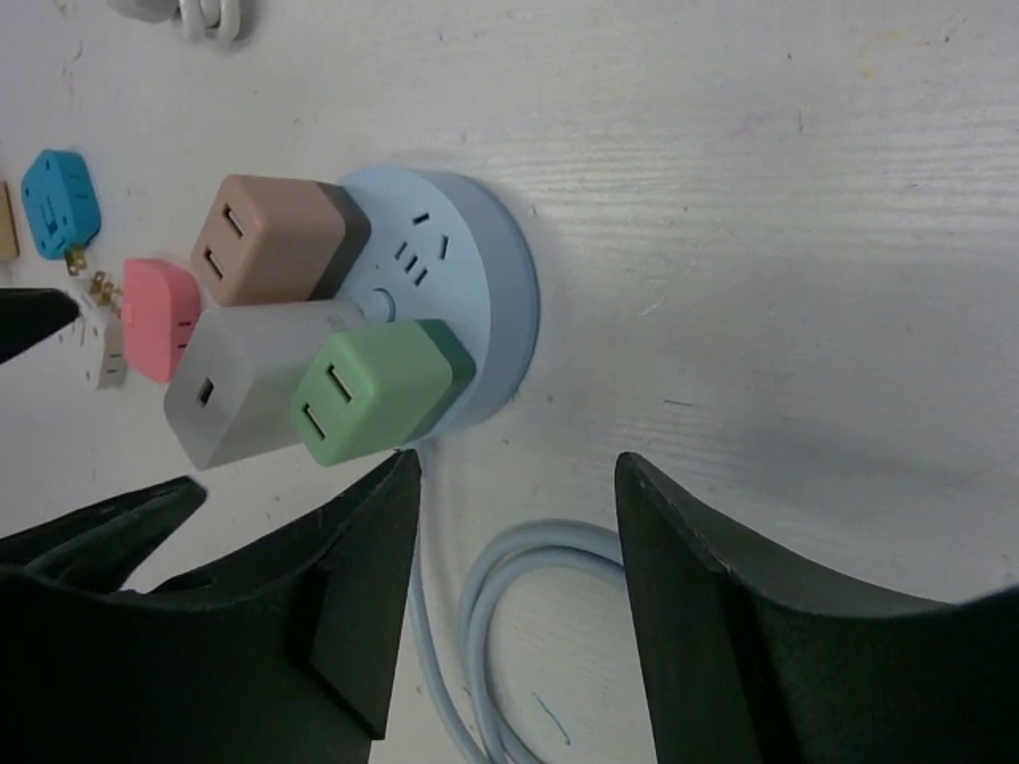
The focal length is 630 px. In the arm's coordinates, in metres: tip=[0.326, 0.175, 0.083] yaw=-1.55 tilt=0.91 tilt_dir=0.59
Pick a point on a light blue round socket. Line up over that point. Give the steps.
Light blue round socket: at (448, 255)
Where the gripper would land: (640, 419)
Gap right in the picture ≈ -0.056 m
Gap up in the picture ≈ 0.053 m
Picture right, in the arm's axes = (cos(yaw), sin(yaw)) = (cos(-1.55), sin(-1.55)) = (0.021, -1.000)
Picture up, in the arm's axes = (-sin(yaw), cos(yaw)) = (1.000, 0.021)
Move = gap right · picture right + gap up · picture up = -0.056 · (0.021, -1.000) + 0.053 · (1.000, 0.021) = (0.052, 0.057) m
Target = tip + move = (0.326, 0.175) + (0.052, 0.057) = (0.378, 0.232) m
Length of the move = √(0.052² + 0.057²) = 0.077 m
Lined up to begin with (within 0.02 m)? 0.077 ≥ 0.02, so no
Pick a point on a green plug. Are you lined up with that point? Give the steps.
Green plug: at (379, 382)
Where the gripper would land: (640, 419)
Gap right in the picture ≈ -0.046 m
Gap up in the picture ≈ 0.016 m
Picture right, in the arm's axes = (cos(yaw), sin(yaw)) = (cos(-1.55), sin(-1.55)) = (0.021, -1.000)
Picture up, in the arm's axes = (-sin(yaw), cos(yaw)) = (1.000, 0.021)
Move = gap right · picture right + gap up · picture up = -0.046 · (0.021, -1.000) + 0.016 · (1.000, 0.021) = (0.015, 0.046) m
Target = tip + move = (0.326, 0.175) + (0.015, 0.046) = (0.341, 0.221) m
Length of the move = √(0.015² + 0.046²) = 0.048 m
Lined up (within 0.02 m)? 0.048 ≥ 0.02, so no
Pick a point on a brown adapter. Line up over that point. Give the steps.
Brown adapter: at (281, 239)
Where the gripper would land: (640, 419)
Gap right in the picture ≈ -0.091 m
Gap up in the picture ≈ 0.057 m
Picture right, in the arm's axes = (cos(yaw), sin(yaw)) = (cos(-1.55), sin(-1.55)) = (0.021, -1.000)
Picture up, in the arm's axes = (-sin(yaw), cos(yaw)) = (1.000, 0.021)
Move = gap right · picture right + gap up · picture up = -0.091 · (0.021, -1.000) + 0.057 · (1.000, 0.021) = (0.055, 0.092) m
Target = tip + move = (0.326, 0.175) + (0.055, 0.092) = (0.381, 0.267) m
Length of the move = √(0.055² + 0.092²) = 0.107 m
Lined up to begin with (within 0.02 m)? 0.107 ≥ 0.02, so no
